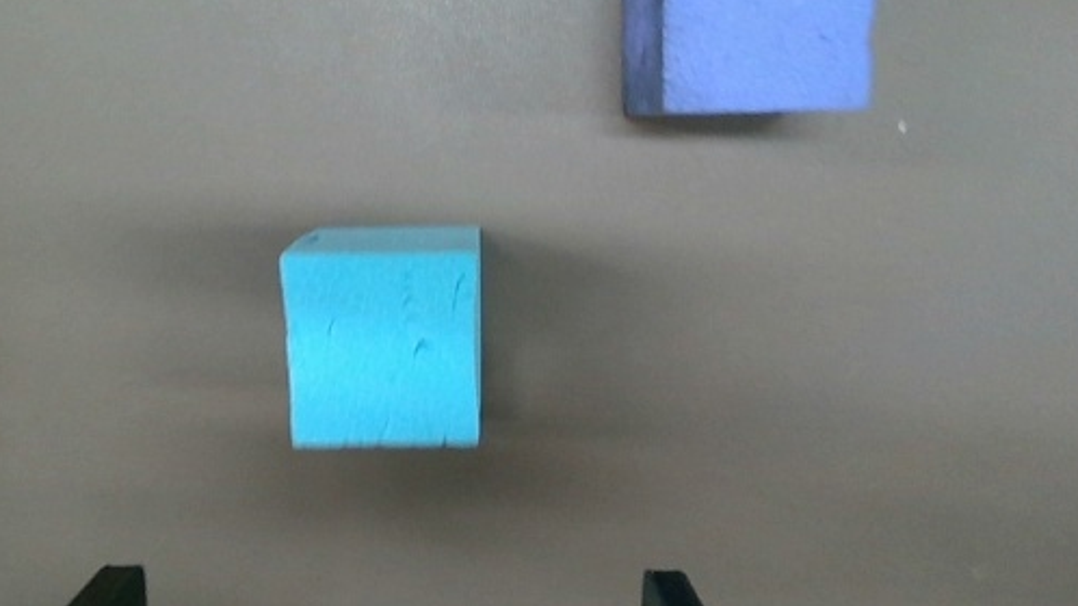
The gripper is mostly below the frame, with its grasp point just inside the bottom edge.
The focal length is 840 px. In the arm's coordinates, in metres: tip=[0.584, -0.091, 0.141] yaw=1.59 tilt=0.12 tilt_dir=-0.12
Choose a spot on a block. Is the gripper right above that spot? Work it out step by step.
Block: pixel (382, 336)
Spot straight below the gripper: (421, 413)
Gap right in the picture ≈ -0.011 m
Gap up in the picture ≈ 0.024 m
Picture right, in the arm's axes = (cos(yaw), sin(yaw)) = (cos(1.59), sin(1.59)) = (-0.019, 1.000)
Picture up, in the arm's axes = (-sin(yaw), cos(yaw)) = (-1.000, -0.019)
Move = gap right × picture right + gap up × picture up = -0.011 × (-0.019, 1.000) + 0.024 × (-1.000, -0.019) = (-0.024, -0.011) m
Goal = tip + move = (0.584, -0.091) + (-0.024, -0.011) = (0.560, -0.102) m
Length of the move = √((-0.024)² + (-0.011)²) = 0.026 m
Lined up (within 0.02 m)? 0.026 ≥ 0.02, so no
